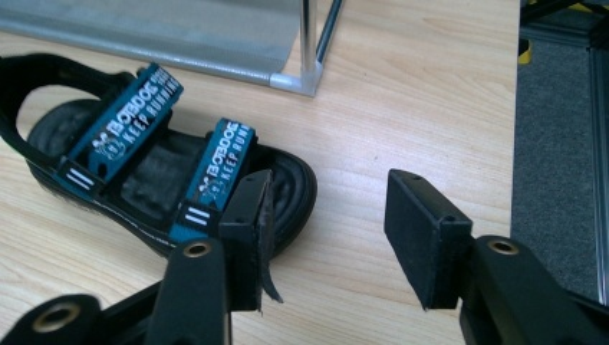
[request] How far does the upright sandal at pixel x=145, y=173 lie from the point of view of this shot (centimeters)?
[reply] 19.1 cm
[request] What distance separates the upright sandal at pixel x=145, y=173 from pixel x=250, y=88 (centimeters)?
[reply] 10.3 cm
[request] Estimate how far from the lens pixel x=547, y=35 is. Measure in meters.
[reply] 1.133 m
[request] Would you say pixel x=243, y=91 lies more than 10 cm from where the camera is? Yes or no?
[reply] Yes
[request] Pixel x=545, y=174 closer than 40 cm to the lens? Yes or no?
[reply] No
